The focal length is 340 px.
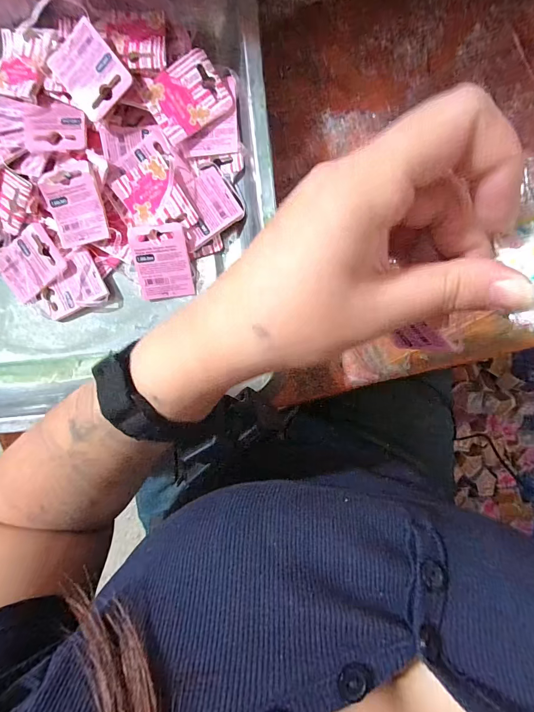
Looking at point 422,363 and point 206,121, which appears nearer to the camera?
point 206,121

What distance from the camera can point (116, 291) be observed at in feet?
1.00

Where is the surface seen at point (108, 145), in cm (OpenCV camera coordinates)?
(-12.7, -16.8, 27.3)

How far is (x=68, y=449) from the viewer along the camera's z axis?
18.7cm

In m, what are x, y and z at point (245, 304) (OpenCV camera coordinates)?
(-0.008, -0.020, 0.132)

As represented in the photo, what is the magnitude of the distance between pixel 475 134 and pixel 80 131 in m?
0.29

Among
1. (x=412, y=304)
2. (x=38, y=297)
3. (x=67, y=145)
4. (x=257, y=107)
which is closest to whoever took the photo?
(x=412, y=304)

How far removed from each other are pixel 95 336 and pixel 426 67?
0.37 metres

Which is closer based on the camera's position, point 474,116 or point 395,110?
point 474,116

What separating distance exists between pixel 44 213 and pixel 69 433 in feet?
0.68

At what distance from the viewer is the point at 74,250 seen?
295mm

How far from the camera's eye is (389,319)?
13.0cm

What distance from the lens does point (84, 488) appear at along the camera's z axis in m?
0.20

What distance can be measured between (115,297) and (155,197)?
9.3 cm

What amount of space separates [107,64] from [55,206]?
0.11 m

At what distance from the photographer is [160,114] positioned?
0.27 meters

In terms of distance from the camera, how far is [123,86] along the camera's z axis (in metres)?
0.25

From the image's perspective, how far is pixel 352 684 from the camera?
0.12m

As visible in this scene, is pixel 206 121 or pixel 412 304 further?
pixel 206 121

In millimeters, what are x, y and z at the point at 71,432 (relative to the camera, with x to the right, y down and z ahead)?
(-107, 42, 187)

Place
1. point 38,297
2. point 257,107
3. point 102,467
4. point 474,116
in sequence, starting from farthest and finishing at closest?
1. point 38,297
2. point 257,107
3. point 102,467
4. point 474,116

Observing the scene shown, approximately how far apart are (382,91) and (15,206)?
12.64 inches

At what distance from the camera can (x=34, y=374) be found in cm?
31.3
